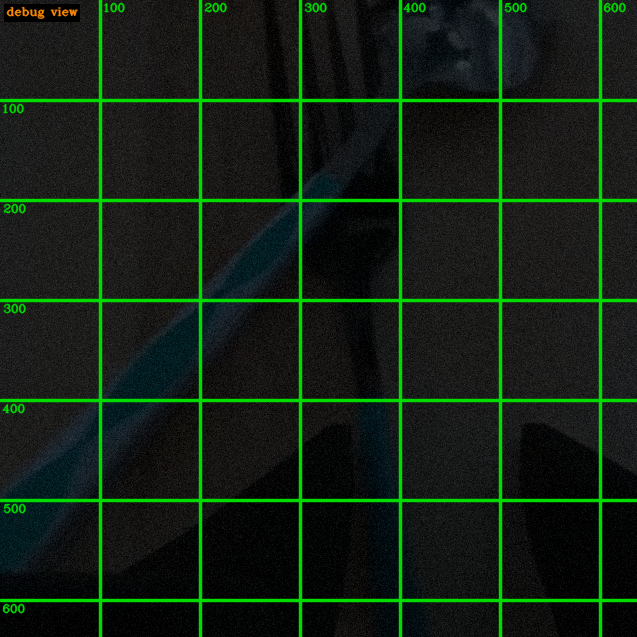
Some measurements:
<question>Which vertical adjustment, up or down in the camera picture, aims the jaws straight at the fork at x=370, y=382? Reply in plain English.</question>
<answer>Shift up.</answer>
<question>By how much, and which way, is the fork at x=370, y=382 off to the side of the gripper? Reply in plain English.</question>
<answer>I'd say 0.5 inches to the left.</answer>
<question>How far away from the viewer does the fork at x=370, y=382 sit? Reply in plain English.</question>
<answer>Roughly 4.3 inches from the viewpoint.</answer>
